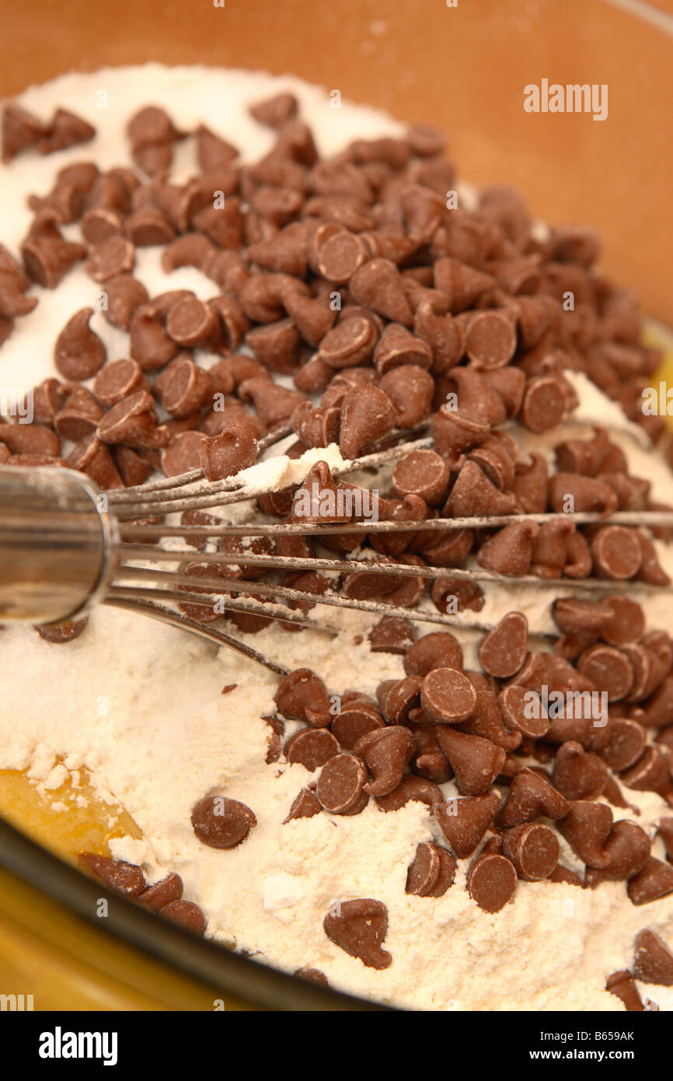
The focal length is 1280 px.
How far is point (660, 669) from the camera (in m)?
0.202
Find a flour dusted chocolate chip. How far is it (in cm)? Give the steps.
Pixel: (360, 930)
Edge pixels: (337, 900), (388, 967)
Apparent size = √((388 - 337)² + (967 - 900)²) = 84 px
True size ≈ 1.1 cm
Depth = focal length · true size / apparent size = 1280 · 1.1 / 84 = 16.8 cm
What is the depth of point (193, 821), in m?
0.173
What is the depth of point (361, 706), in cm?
17.9
